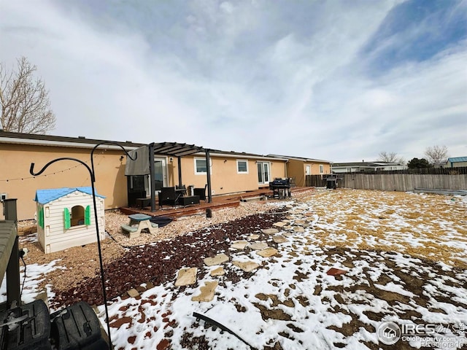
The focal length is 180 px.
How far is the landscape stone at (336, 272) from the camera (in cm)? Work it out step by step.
Opposite edges: (327, 271), (345, 273)
Actual span ≈ 30.4 cm
Span in pixels = √((345 − 327)² + (273 − 271)²) = 18 px
Depth = focal length × actual span / span in pixels = 180 × 30.4 / 18 = 304.0 cm
